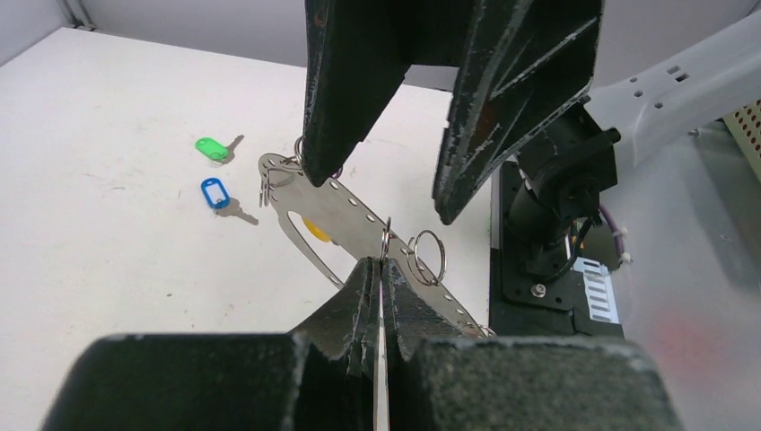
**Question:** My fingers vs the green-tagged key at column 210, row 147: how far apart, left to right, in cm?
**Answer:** left by 21.7 cm

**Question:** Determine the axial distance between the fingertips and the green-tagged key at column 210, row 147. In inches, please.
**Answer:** 11.5 in

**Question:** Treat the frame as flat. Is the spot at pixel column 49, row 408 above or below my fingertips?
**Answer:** below

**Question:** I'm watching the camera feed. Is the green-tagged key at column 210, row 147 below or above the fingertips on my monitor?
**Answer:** above

